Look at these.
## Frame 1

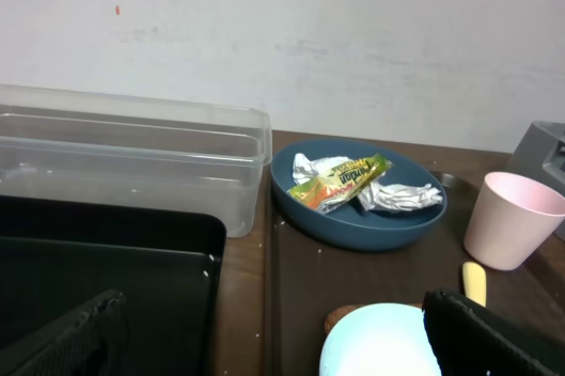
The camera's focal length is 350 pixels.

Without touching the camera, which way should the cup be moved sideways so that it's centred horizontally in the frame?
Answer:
left
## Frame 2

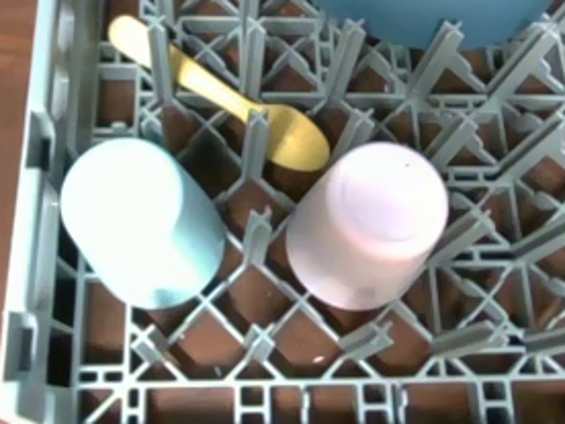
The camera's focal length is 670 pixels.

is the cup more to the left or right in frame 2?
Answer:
left
